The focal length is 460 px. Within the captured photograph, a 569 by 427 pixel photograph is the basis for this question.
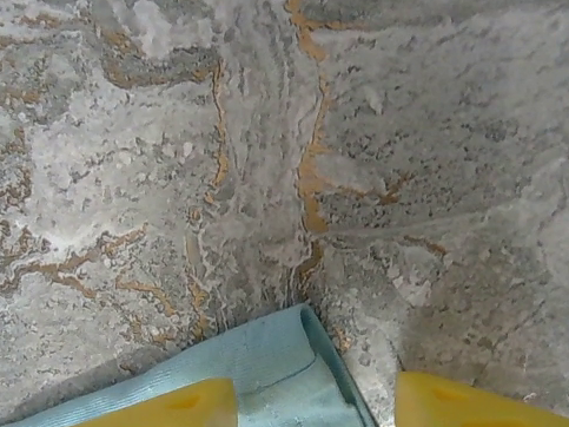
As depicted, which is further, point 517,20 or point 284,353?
point 284,353

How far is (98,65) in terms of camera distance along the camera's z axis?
0.10 meters

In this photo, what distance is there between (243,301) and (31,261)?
0.176 feet

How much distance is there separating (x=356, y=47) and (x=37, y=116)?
0.228 ft

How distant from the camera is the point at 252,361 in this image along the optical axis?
0.10 m

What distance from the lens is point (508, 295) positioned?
0.276 feet

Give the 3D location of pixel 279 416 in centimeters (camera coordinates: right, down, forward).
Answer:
(-0.1, 4.6, 10.2)

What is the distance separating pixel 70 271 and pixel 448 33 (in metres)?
0.10

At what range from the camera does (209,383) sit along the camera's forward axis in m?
0.09

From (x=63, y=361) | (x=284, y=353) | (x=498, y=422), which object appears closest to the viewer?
(x=498, y=422)

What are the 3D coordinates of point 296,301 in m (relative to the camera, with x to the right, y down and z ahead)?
(0.003, 0.018, 0.096)

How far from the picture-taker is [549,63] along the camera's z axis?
7.3 centimetres

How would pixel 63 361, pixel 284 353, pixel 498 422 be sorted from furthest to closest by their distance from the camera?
1. pixel 63 361
2. pixel 284 353
3. pixel 498 422

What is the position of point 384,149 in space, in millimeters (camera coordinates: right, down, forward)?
(18, -12, 84)

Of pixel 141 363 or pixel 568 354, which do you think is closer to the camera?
pixel 568 354

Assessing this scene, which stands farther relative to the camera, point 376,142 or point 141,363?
point 141,363

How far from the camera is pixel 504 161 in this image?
7.9 centimetres

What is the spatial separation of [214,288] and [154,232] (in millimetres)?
18

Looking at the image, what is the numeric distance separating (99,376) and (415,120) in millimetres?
97

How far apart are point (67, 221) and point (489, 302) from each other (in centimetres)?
9.2

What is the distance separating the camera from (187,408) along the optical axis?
3.07 inches

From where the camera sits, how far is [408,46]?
7.8 cm

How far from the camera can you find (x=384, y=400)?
0.10m
